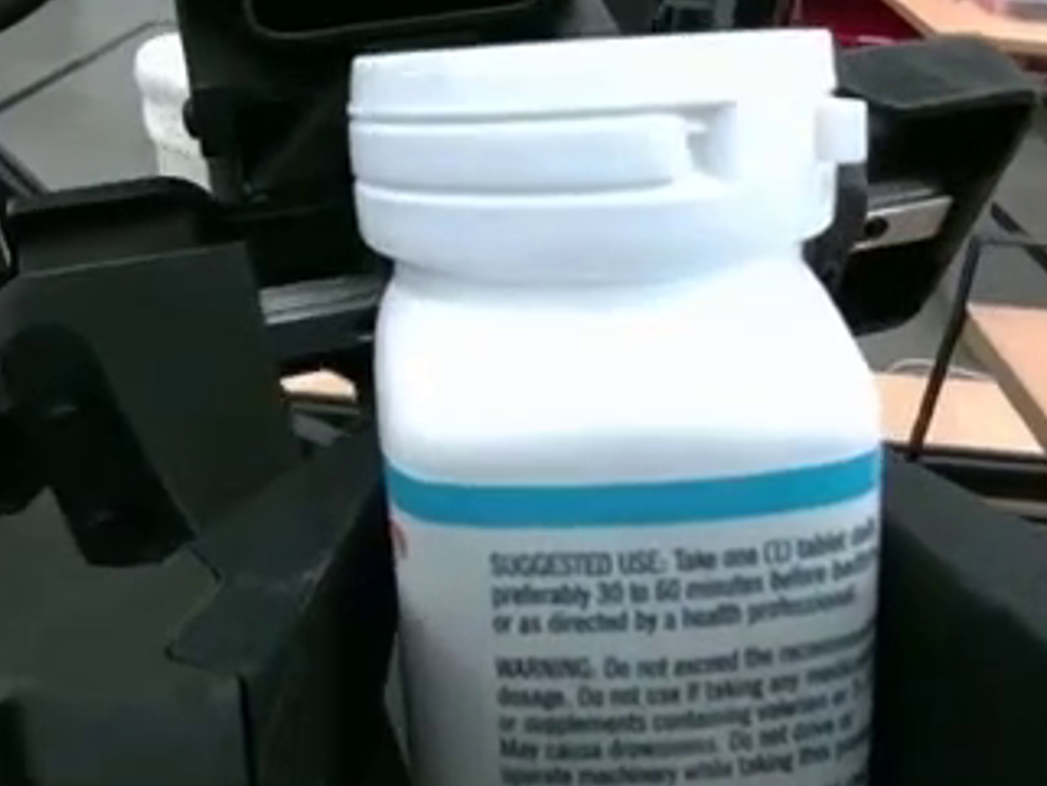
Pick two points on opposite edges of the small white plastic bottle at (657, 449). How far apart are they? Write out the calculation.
Physical size: about 3.6 cm
Edges: (385, 463), (877, 438)
Apparent size = sqrt((877 - 385)^2 + (463 - 438)^2) = 493 px
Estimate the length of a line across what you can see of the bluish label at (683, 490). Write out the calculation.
Physical size: about 3.5 cm
Edges: (390, 498), (879, 485)
Apparent size = sqrt((879 - 390)^2 + (498 - 485)^2) = 489 px
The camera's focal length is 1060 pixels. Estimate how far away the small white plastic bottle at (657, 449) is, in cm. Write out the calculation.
Depth = focal length * physical size / apparent size = 1060 * 3.6 / 493 = 7.7 cm
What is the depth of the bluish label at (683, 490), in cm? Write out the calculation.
Depth = focal length * physical size / apparent size = 1060 * 3.5 / 489 = 7.6 cm
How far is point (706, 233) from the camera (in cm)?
7.6
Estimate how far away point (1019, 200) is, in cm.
344.3
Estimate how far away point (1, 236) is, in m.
0.134
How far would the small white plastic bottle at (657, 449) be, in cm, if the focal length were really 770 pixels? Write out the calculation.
Depth = focal length * physical size / apparent size = 770 * 3.6 / 493 = 5.6 cm
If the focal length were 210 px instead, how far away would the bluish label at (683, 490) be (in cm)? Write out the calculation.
Depth = focal length * physical size / apparent size = 210 * 3.5 / 489 = 1.5 cm
